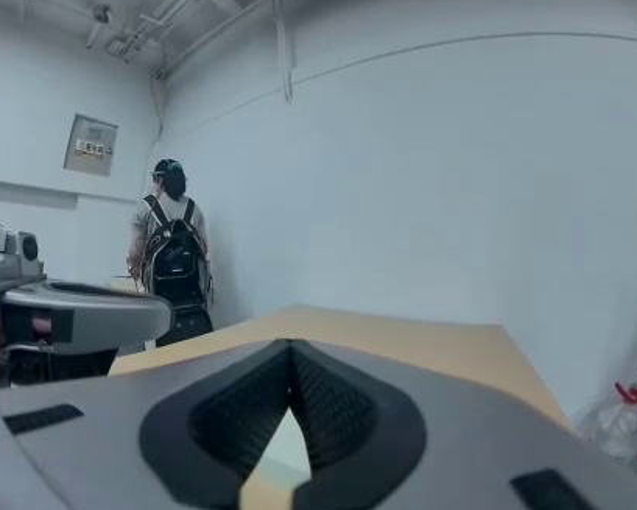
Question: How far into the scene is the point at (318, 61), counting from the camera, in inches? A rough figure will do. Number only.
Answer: 48

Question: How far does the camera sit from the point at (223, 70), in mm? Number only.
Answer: 1613

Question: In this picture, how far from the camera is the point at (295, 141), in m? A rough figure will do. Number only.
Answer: 1.33

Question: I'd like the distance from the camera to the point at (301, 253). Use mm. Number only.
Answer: 1349

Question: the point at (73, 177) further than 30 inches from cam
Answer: yep

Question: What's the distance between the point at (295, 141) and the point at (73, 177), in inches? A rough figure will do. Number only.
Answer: 82

